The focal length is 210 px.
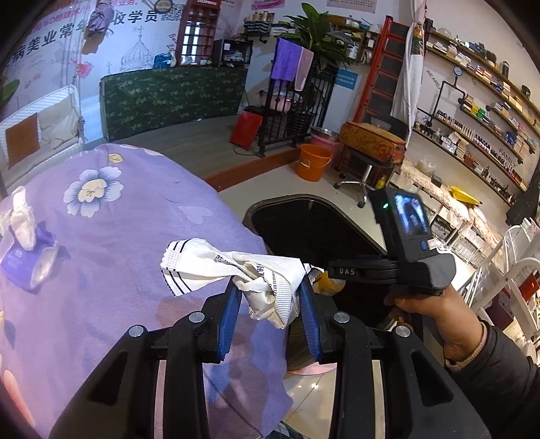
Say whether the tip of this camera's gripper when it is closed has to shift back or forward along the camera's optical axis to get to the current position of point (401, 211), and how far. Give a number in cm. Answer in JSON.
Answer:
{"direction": "forward", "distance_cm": 4.3}

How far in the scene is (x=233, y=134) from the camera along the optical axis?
1736 millimetres

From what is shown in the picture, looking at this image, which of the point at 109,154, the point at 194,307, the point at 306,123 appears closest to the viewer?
the point at 194,307

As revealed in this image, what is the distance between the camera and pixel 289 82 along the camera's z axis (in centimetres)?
132.6

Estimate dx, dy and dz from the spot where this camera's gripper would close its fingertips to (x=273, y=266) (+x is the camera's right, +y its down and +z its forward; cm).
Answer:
(0.2, -1.3, -1.6)

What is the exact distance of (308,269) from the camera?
0.420 ft

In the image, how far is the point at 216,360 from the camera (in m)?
0.061

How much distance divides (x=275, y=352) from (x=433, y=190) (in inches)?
74.45

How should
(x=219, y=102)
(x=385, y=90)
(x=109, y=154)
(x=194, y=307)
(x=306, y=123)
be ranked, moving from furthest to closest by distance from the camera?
(x=219, y=102)
(x=306, y=123)
(x=385, y=90)
(x=109, y=154)
(x=194, y=307)

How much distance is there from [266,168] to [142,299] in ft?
5.426

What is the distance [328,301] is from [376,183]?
198.6 centimetres

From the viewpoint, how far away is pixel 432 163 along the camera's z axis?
1.507 metres

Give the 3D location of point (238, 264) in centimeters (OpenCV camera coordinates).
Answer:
(-1.8, 2.0, 11.1)

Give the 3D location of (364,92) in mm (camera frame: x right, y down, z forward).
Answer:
(891, -1291, 1529)

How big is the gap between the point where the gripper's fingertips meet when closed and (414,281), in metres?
0.120

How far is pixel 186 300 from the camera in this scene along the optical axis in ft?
0.570

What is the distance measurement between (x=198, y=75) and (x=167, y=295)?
2.639 metres

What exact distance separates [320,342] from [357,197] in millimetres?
1839

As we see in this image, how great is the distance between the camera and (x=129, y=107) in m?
1.490

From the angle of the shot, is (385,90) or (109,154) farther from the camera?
(385,90)

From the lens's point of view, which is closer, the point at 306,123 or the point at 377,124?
the point at 377,124

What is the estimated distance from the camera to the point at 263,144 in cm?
156.9

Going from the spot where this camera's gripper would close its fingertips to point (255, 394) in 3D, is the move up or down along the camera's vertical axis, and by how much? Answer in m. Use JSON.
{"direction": "down", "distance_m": 0.105}

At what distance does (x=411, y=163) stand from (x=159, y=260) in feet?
7.142

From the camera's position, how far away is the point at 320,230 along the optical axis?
1.462 feet

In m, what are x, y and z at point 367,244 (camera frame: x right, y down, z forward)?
(0.182, 0.032, 0.362)

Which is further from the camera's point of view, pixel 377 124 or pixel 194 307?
pixel 377 124
